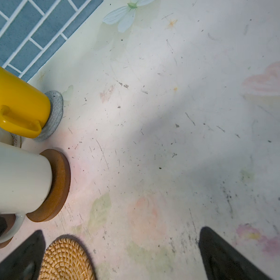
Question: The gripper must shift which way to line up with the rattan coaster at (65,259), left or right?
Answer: left

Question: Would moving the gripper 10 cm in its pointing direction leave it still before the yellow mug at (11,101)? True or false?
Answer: True

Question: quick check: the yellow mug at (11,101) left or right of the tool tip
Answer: left

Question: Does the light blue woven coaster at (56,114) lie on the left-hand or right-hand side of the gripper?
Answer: left

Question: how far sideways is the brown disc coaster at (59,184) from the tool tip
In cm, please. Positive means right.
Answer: -8.9

